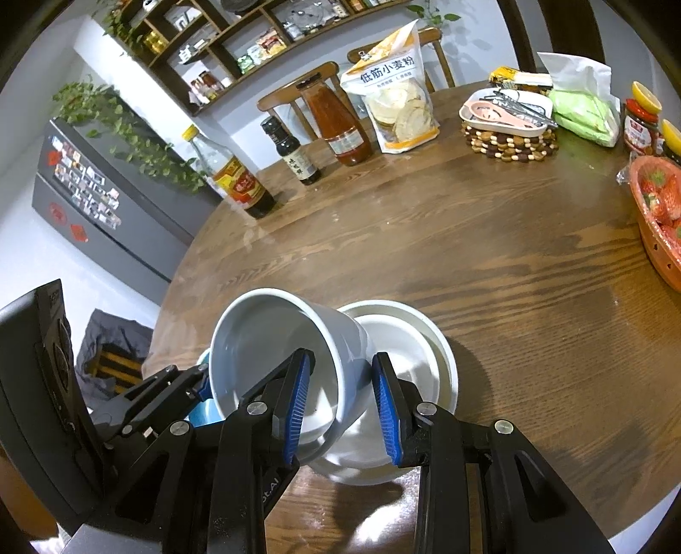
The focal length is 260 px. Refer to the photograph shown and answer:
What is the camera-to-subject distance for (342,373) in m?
0.091

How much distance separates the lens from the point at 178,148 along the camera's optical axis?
3.698ft

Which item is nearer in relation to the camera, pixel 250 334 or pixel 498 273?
pixel 250 334

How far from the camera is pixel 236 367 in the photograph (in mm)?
133

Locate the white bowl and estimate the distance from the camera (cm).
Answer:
(417, 341), 17.2 cm

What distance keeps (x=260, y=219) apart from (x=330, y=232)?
0.695 feet

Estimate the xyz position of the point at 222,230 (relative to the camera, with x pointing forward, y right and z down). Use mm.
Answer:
(593, -286, -151)

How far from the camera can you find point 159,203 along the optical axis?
3.497ft

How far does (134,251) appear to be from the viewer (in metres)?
1.197

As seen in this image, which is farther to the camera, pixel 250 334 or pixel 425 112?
pixel 425 112

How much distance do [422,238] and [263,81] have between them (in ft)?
4.396

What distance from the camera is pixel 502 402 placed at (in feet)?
0.546

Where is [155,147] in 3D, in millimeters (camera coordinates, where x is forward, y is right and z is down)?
(1006, -989, -780)

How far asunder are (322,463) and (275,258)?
12.57 inches

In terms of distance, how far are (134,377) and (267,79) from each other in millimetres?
1545

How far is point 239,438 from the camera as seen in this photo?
0.063 m

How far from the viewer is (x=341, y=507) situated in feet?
0.584

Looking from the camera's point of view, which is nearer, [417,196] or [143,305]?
[417,196]
